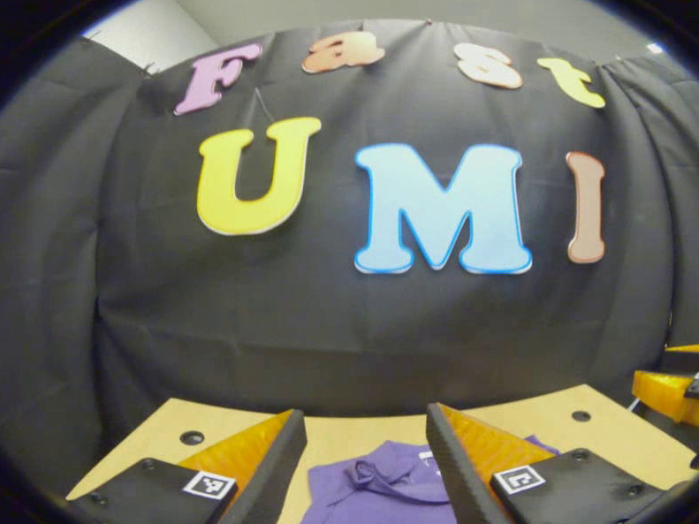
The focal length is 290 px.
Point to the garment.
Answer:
[380,512]

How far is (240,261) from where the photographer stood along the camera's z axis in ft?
2.143

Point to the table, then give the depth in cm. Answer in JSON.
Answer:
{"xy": [168, 441], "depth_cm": 39.8}

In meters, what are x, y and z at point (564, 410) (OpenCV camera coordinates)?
(0.553, 0.420, 0.470)

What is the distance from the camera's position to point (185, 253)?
2.175 ft

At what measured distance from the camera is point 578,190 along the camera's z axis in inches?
22.52

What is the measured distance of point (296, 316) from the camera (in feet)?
2.095

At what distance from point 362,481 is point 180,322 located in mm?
626

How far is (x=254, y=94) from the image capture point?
2.238 ft

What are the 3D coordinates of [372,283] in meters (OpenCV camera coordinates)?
(0.051, 0.053, 0.624)

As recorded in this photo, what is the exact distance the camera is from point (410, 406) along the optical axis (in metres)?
0.609

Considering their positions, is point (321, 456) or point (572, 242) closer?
point (321, 456)

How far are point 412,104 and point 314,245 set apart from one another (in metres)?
0.500

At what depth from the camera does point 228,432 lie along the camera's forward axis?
47.8cm

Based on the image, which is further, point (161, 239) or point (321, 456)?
point (161, 239)

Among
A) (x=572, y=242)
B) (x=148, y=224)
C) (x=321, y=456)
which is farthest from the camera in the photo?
(x=148, y=224)

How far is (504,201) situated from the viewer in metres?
0.602

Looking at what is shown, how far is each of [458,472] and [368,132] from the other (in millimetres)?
735

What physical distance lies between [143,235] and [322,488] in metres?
0.837
